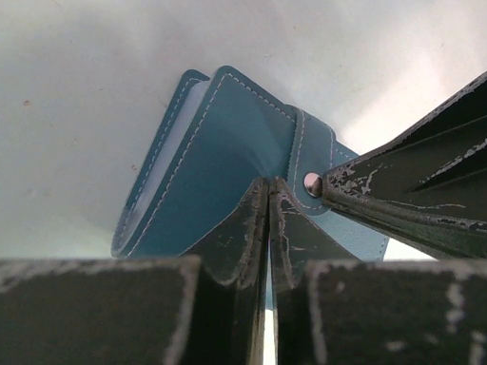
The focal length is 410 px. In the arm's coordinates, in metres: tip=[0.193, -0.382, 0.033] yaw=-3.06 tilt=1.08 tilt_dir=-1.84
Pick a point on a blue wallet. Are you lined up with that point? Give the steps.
Blue wallet: pixel (235, 137)
Spot straight below the gripper: (235, 185)
Gap right in the picture ≈ -0.013 m
Gap up in the picture ≈ 0.018 m
Picture right, in the arm's axes = (cos(yaw), sin(yaw)) = (cos(-3.06), sin(-3.06)) = (-0.997, -0.082)
Picture up, in the arm's axes = (-sin(yaw), cos(yaw)) = (0.082, -0.997)
Move = gap right * picture right + gap up * picture up = -0.013 * (-0.997, -0.082) + 0.018 * (0.082, -0.997) = (0.014, -0.017) m
New position = tip + move = (0.193, -0.382) + (0.014, -0.017) = (0.207, -0.399) m
Distance to move = sqrt(0.014^2 + (-0.017)^2) = 0.022 m
Lined up (within 0.02 m)? 0.022 >= 0.02, so no
